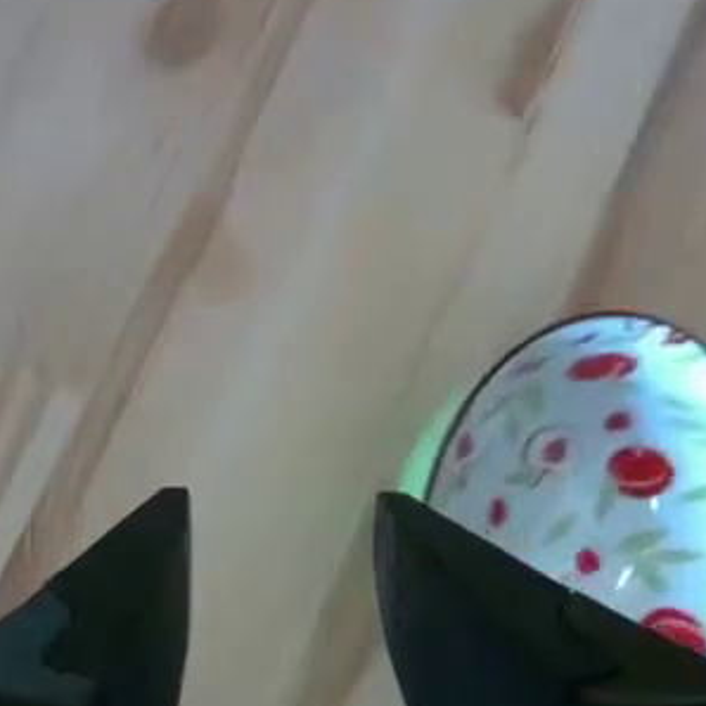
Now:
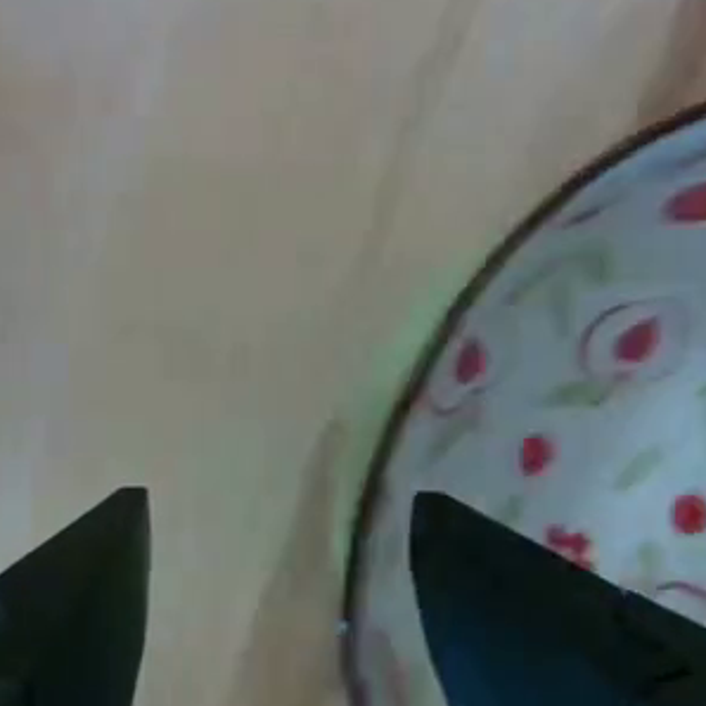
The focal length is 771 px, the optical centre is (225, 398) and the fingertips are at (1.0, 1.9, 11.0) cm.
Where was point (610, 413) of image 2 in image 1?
[540, 493]
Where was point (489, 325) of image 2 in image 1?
[475, 427]
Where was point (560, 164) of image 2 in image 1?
[521, 332]
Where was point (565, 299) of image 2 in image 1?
[516, 420]
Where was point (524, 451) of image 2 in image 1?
[492, 509]
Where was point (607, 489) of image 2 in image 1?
[540, 542]
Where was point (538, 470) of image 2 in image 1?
[501, 524]
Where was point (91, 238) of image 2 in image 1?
[272, 349]
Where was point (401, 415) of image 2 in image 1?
[435, 473]
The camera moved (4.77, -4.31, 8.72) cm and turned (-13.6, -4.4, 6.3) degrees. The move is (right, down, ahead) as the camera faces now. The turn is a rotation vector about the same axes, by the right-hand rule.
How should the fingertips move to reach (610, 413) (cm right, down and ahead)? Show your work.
Match in image 1: (540, 493)
Lens distortion: small
Corrected for the turn = (540, 493) rotated by (13.6, 4.4, -6.3) degrees = (612, 269)
Shift in y = 269 - 413 = -144 px
Pixels from centre = 269 - 398 = -129 px
Depth = (focal length · move down - pixels from centre · move ahead) / shift = (771 · (-4.31) - (-129) · 8.72) / (-144) = (-3323.01 - (-1124.88)) / (-144) = -2198.13 / (-144) = 15.3 cm
Right of the camera = (x - centre x) · depth / focal length = (610 - 225) · 15.3 / 771 = 7.6 cm
Down from the camera = (y - centre y) · depth / focal length = (413 - 398) · 15.3 / 771 = 0.3 cm
From the fingertips = (right, down, depth) - fingertips = (7.6, 0.3, 15.3) - (1.0, 1.9, 11.0) = (6.6, -1.6, 4.3) cm
Between the fingers? no
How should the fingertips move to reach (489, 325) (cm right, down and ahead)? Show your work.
Match in image 1: (475, 427)
Lens distortion: small
Corrected for the turn = (475, 427) rotated by (13.6, 4.4, -6.3) degrees = (541, 207)
Shift in y = 207 - 325 = -118 px
Pixels from centre = 207 - 398 = -191 px
Depth = (focal length · move down - pixels from centre · move ahead) / shift = (771 · (-4.31) - (-191) · 8.72) / (-118) = (-3323.01 - (-1665.52)) / (-118) = -1657.49 / (-118) = 14.0 cm
Right of the camera = (x - centre x) · depth / focal length = (489 - 225) · 14.0 / 771 = 4.8 cm
Down from the camera = (y - centre y) · depth / focal length = (325 - 398) · 14.0 / 771 = -1.3 cm
From the fingertips = (right, down, depth) - fingertips = (4.8, -1.3, 14.0) - (1.0, 1.9, 11.0) = (3.8, -3.2, 3.0) cm
Between the fingers? no
